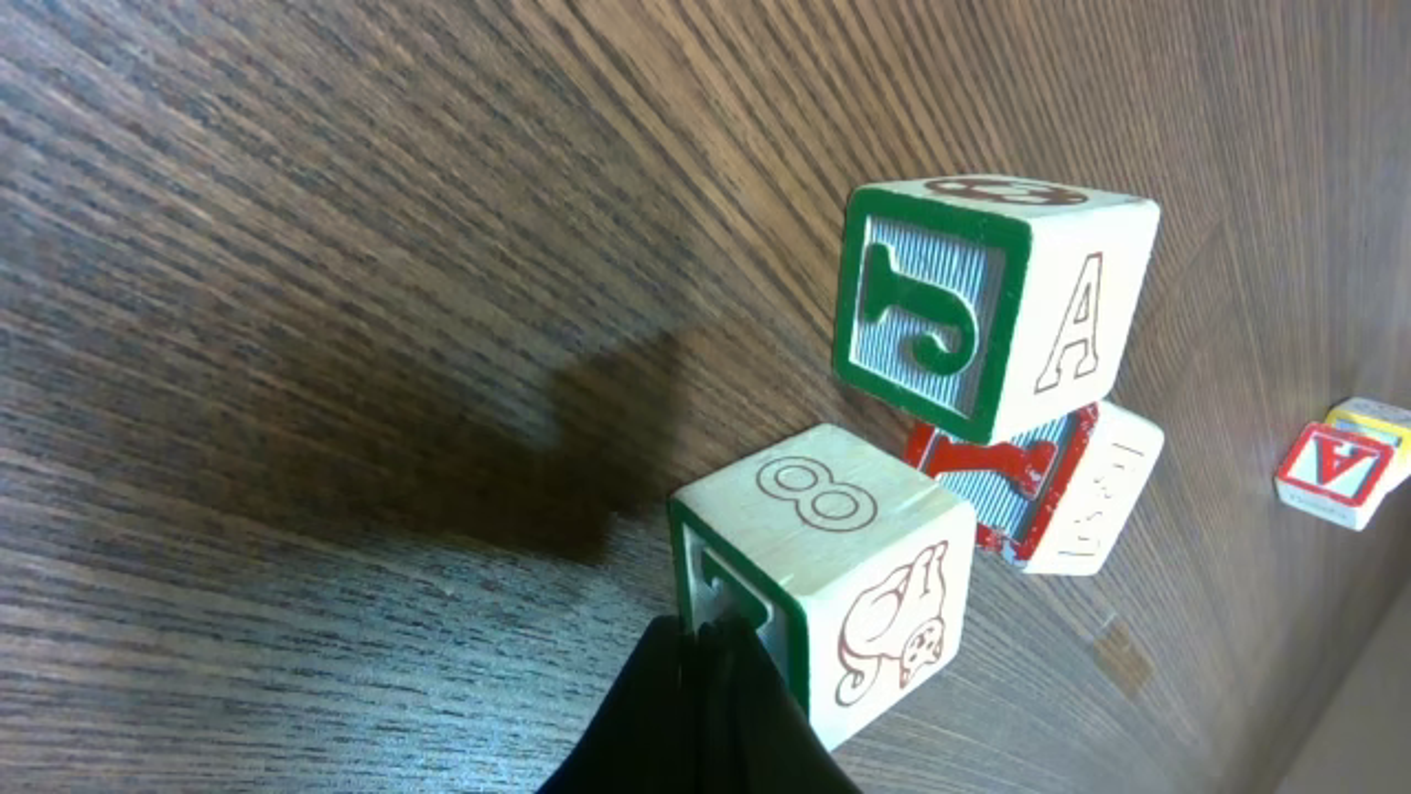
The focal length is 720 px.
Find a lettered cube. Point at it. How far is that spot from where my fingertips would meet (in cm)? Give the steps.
Where the fingertips would meet: pixel (699, 652), depth ≈ 9.5 cm
Lettered cube: pixel (821, 532), depth ≈ 9.2 cm
Ahead = object depth − fingertip depth = 9.2 − 9.5 = -0.3 cm
Right of the fingertips ≈ 1.6 cm
Down from the fingertips ≈ -1.7 cm
Distance = √(ahead² + right² + down²) = √((-0.3)² + 1.6² + (-1.7)²) = 2.4 cm
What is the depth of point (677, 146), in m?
0.085
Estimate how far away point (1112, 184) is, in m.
0.144
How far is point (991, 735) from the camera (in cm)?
21.6
